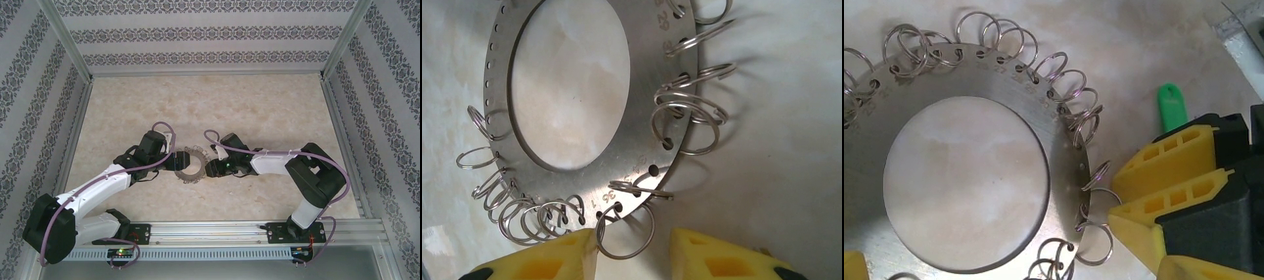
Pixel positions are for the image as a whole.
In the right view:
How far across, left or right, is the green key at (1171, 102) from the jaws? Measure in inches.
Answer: right by 4.1 inches
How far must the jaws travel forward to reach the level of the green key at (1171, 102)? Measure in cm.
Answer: 16.9 centimetres
